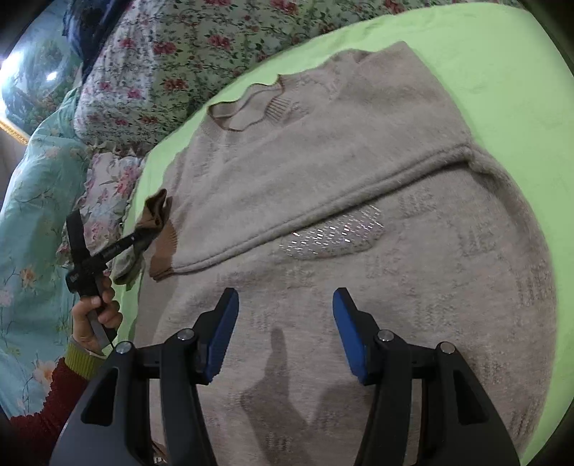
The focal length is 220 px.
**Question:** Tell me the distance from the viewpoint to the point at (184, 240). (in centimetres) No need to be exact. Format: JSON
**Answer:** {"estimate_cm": 27}

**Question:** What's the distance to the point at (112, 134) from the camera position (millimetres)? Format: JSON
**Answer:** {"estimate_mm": 465}

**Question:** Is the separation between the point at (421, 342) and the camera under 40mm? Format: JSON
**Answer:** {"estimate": false}

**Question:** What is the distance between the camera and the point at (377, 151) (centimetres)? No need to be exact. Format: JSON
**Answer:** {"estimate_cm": 16}

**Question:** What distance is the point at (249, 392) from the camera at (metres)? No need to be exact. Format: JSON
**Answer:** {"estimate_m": 0.14}

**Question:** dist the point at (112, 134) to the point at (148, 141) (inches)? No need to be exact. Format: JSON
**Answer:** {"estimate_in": 6}

